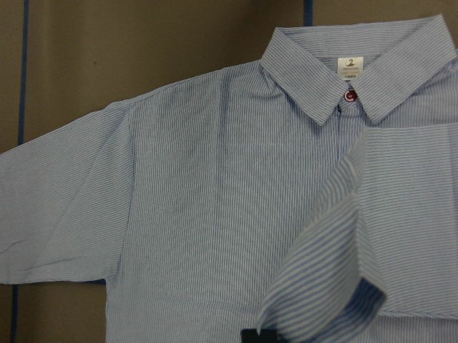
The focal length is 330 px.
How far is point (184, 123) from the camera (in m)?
0.401
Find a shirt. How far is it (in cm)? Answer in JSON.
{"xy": [175, 193], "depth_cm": 39.6}
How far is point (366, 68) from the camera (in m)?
0.346
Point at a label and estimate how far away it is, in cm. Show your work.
Position in the image: (348, 66)
Opposite edges: (337, 68), (362, 68)
Size in the image = 362 − 337 = 25 px
Actual size ≈ 2.6 cm
Distance = focal length × actual size ÷ size in the image = 330 × 2.6 ÷ 25 = 34.3 cm
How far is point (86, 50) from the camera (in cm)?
44.5
